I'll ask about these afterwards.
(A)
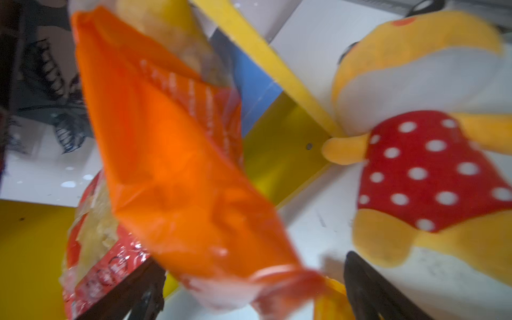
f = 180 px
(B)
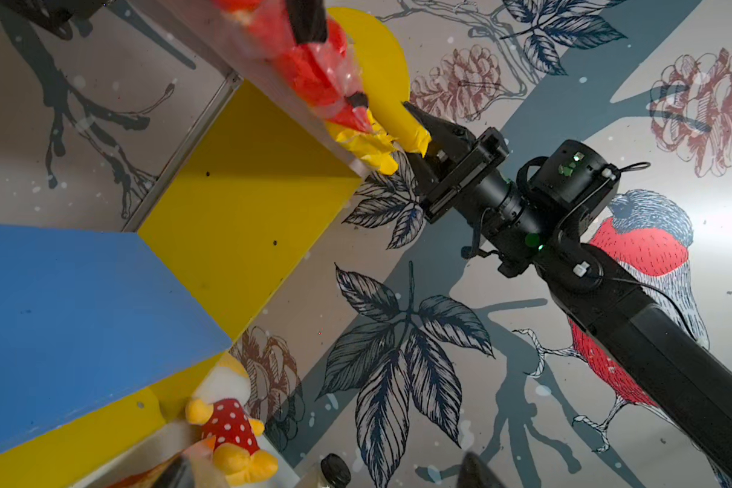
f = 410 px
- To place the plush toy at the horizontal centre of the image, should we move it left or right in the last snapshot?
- Right.
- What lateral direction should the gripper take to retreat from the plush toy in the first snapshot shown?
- Left.
